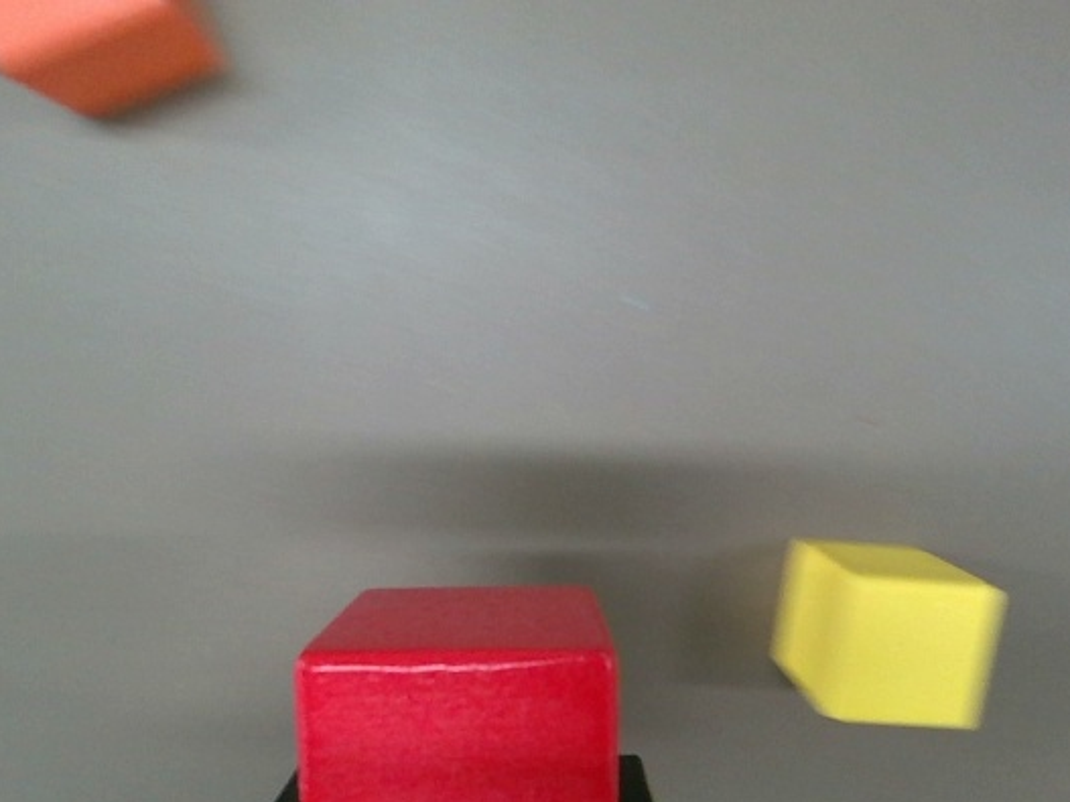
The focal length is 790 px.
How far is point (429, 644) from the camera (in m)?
0.129
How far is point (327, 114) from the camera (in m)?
0.252
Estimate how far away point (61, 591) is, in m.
0.283
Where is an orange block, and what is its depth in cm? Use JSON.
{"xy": [98, 55], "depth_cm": 21.2}
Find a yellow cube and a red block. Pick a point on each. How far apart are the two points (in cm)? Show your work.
Yellow cube: pixel (888, 630), depth ~ 24.3 cm
Red block: pixel (459, 709), depth ~ 12.3 cm
Offset in the image plane ~ 12.4 cm
Depth offset = 24.3 - 12.3 = 12.0 cm
Straight-line distance = sqrt(offset in the image plane**2 + depth offset**2) = sqrt(12.4**2 + 12.0**2) = 17.3 cm
